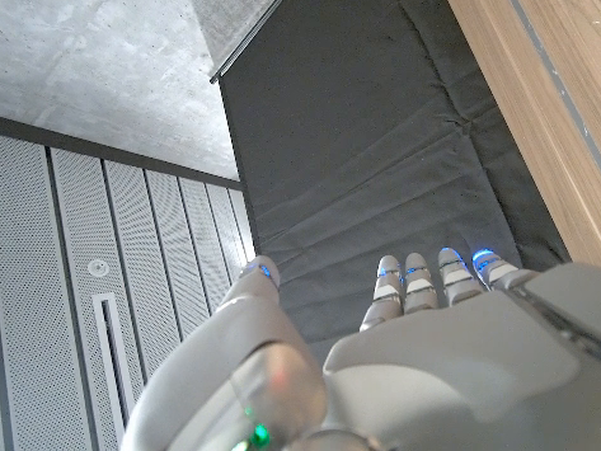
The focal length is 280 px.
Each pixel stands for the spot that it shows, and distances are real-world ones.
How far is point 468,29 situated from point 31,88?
151.3 centimetres

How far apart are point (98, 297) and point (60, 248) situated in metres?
0.227

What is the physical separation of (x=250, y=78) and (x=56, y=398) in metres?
1.272

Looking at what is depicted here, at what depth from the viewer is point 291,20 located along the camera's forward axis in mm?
1094

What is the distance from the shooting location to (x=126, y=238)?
1.500 meters

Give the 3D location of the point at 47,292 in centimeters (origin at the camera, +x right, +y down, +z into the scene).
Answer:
(-92.3, 23.5, 119.3)

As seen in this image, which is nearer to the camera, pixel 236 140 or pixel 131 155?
pixel 236 140

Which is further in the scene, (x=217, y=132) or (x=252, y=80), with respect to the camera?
(x=217, y=132)

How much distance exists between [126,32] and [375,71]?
0.918m

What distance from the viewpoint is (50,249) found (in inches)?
49.54

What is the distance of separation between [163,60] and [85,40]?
0.771ft

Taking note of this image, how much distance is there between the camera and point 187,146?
180.1cm

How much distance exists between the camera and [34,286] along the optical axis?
1.175 metres

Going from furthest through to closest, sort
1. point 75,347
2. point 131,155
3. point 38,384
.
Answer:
point 131,155, point 75,347, point 38,384

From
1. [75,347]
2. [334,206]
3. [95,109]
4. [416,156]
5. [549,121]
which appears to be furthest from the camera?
[95,109]

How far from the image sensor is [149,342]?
137.4 cm

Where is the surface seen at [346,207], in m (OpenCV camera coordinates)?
(0.147, -0.050, 0.867)

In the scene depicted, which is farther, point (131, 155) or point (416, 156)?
point (131, 155)

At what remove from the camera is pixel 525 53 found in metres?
0.352

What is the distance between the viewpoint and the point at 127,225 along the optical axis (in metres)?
1.531

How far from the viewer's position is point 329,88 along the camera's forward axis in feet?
3.107

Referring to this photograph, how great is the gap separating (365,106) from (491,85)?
1.222ft

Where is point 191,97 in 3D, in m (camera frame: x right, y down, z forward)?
(-0.510, -0.565, 1.482)
